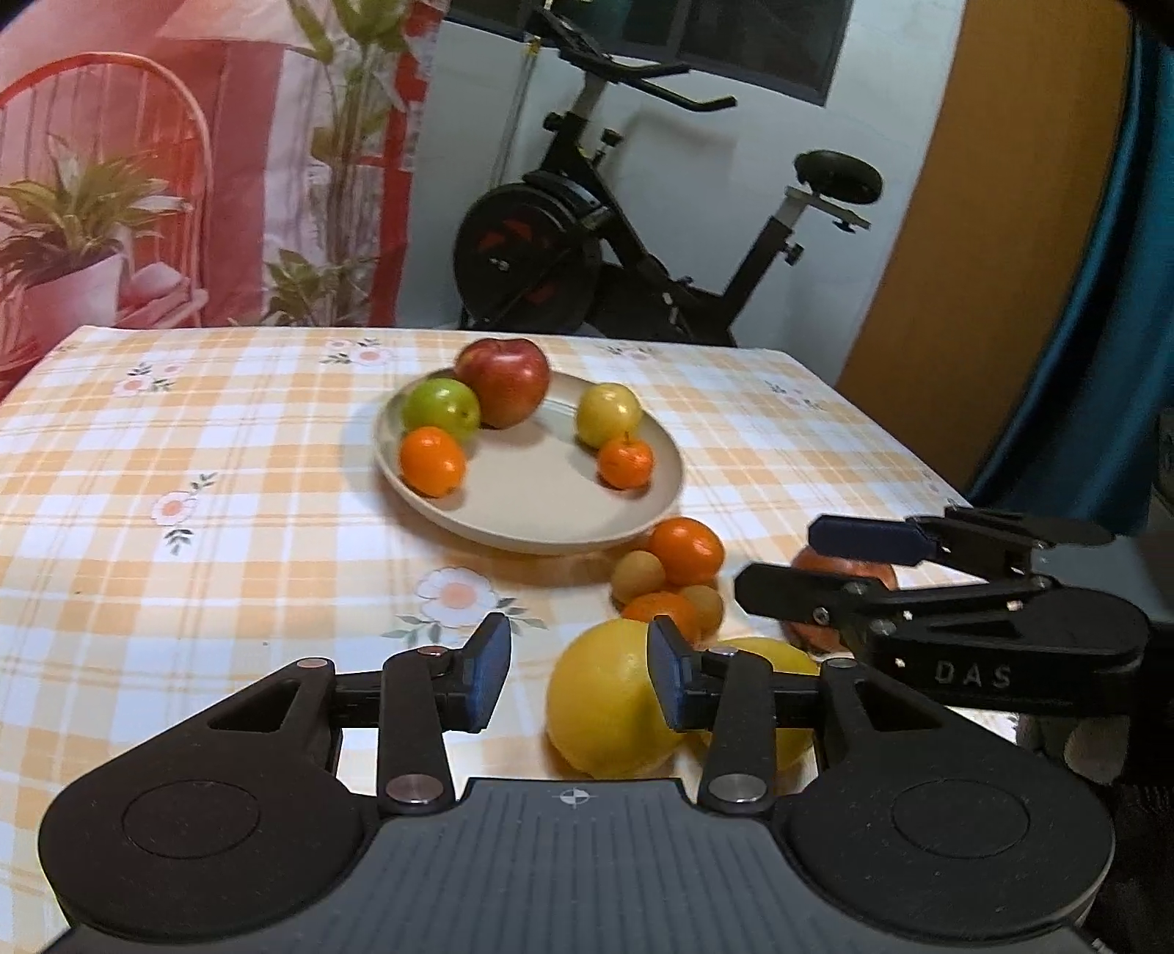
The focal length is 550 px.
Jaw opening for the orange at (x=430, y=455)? 36 mm
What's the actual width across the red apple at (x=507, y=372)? 53 mm
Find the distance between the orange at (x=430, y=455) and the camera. 291 mm
